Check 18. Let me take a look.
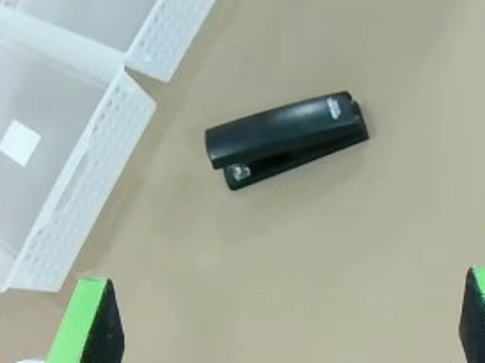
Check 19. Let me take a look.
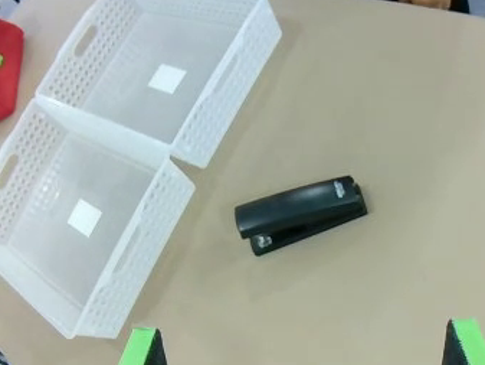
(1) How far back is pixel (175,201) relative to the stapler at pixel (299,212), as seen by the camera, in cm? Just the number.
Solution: 9.5
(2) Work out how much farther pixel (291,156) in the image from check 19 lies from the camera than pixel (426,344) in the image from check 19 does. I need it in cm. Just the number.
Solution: 13.6
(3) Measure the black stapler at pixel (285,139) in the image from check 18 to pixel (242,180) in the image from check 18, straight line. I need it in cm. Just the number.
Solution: 6.0
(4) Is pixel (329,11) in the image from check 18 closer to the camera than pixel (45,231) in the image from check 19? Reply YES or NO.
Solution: YES
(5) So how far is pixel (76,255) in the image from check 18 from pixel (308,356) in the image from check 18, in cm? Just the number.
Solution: 23.1
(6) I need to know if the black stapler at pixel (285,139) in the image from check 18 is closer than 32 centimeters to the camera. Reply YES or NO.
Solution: NO
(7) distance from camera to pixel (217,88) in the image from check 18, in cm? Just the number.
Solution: 55.4
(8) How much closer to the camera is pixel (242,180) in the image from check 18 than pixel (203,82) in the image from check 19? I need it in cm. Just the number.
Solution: 13.5
